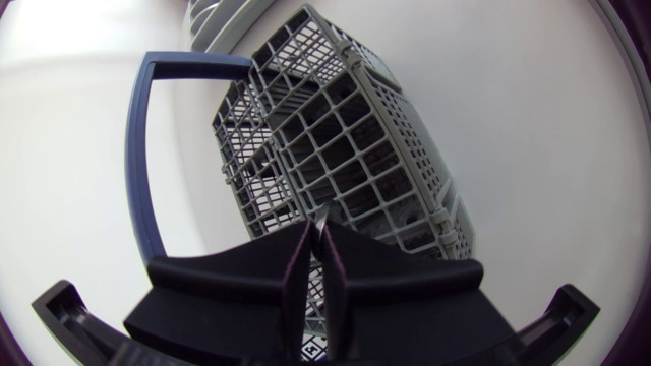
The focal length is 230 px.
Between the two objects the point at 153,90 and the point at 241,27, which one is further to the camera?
the point at 153,90

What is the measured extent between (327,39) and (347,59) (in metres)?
0.021

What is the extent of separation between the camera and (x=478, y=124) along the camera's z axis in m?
0.169

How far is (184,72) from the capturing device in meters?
0.128

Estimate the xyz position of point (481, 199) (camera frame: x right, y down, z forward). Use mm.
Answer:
(153, 31, 172)

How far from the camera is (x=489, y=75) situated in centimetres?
15.4

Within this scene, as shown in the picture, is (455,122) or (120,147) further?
(120,147)

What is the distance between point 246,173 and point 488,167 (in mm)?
213

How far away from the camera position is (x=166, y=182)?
1.846 feet

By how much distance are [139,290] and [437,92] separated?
0.697 m

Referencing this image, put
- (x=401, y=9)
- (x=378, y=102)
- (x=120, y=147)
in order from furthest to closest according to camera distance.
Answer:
(x=120, y=147), (x=401, y=9), (x=378, y=102)

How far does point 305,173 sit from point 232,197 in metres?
0.321

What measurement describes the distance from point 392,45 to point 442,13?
0.069 m

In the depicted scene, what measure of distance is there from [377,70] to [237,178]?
0.484 feet

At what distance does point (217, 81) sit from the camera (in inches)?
17.11

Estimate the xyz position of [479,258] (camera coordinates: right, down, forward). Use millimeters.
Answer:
(162, 92, 172)

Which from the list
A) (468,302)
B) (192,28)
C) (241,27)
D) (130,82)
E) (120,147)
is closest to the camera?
(468,302)

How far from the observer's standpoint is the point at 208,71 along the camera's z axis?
140 millimetres

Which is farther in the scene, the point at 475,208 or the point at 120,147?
the point at 120,147

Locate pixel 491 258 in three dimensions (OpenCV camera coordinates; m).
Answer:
(0.172, 0.091, 0.164)

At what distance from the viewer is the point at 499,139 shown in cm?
15.7

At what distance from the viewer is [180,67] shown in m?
0.122

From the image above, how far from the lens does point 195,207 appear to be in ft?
1.851
